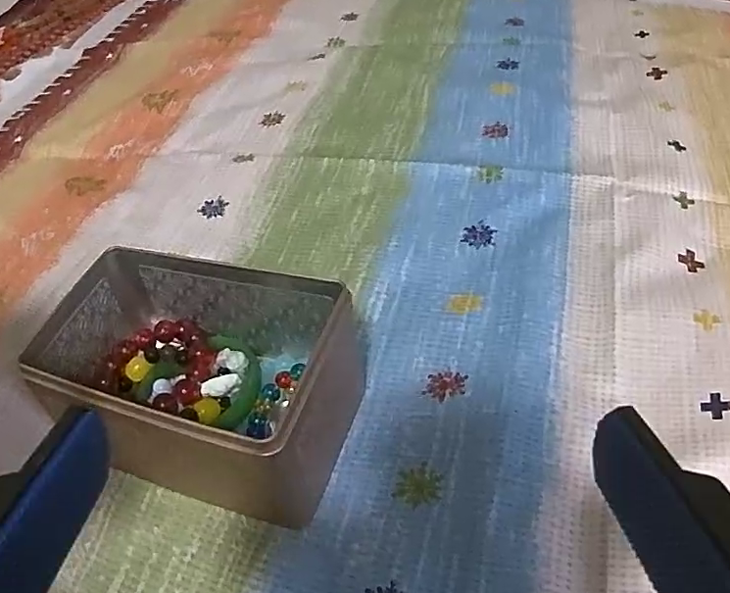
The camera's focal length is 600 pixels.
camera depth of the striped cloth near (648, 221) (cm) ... 37
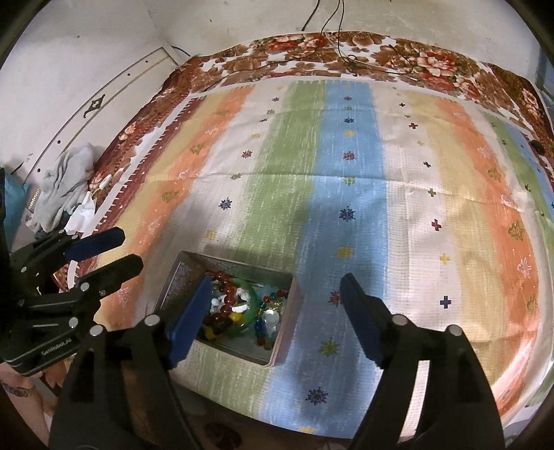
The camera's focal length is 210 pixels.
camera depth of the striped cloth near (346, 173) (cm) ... 32
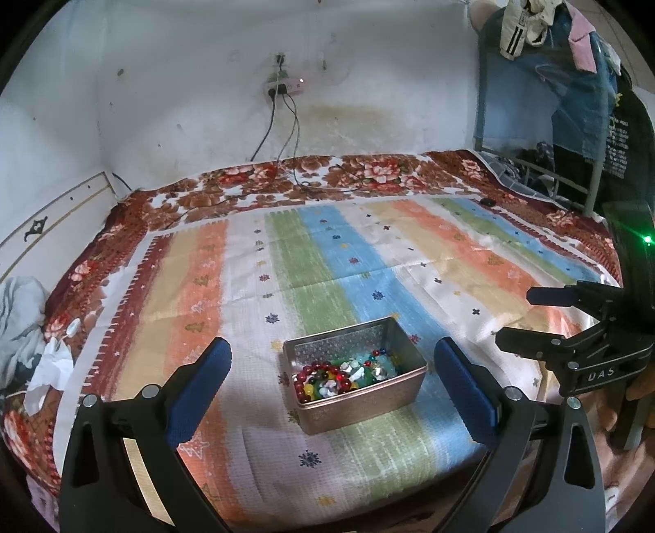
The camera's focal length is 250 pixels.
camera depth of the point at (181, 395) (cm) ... 7
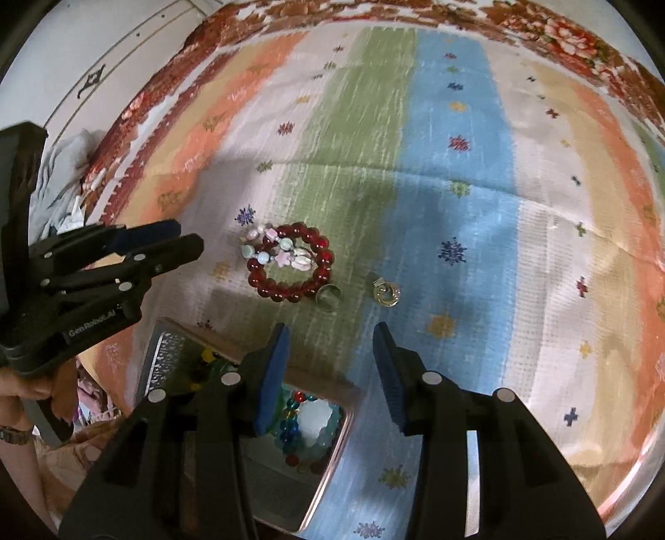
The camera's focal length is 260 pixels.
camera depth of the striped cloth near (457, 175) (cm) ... 20
